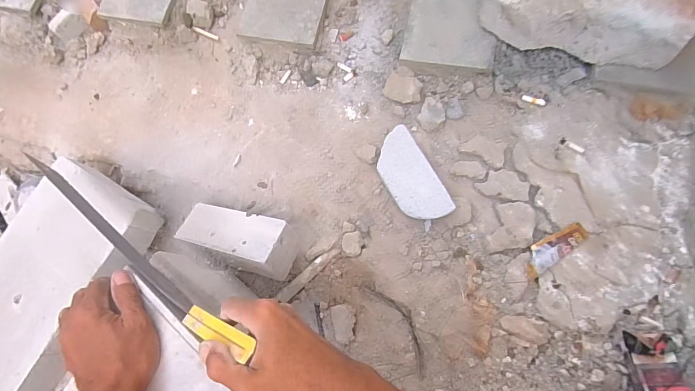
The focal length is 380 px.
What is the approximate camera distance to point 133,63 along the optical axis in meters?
0.748

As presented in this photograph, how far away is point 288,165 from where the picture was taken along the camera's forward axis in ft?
2.153

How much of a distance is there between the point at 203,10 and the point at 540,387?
84.2 centimetres

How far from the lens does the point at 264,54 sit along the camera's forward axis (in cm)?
69.6

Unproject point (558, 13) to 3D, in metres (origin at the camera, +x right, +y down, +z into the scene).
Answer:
(0.289, -0.249, 0.549)

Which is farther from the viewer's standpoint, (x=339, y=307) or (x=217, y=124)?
(x=217, y=124)

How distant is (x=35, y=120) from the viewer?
72.9 centimetres

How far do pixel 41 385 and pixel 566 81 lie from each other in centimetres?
94.7

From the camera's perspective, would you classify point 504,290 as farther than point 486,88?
No

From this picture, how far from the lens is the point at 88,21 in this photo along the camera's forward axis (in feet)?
2.447

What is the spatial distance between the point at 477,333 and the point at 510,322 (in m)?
0.048

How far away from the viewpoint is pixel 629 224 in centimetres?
55.5

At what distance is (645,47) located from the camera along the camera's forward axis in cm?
55.7

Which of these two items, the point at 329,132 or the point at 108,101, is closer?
the point at 329,132

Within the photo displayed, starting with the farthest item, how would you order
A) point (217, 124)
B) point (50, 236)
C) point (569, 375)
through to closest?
point (217, 124)
point (50, 236)
point (569, 375)

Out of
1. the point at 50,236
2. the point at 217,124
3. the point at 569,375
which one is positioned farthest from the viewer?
the point at 217,124

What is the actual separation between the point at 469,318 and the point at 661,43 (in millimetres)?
453

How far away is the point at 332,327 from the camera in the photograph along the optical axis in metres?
0.578

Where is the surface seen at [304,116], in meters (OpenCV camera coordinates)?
(-0.077, -0.139, 0.674)

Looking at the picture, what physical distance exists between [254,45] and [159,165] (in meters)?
0.282

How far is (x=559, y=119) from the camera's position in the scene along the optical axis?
615mm

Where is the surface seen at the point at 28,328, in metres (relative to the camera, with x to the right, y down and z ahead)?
(-0.478, 0.200, 0.537)

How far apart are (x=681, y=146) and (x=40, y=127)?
1093mm
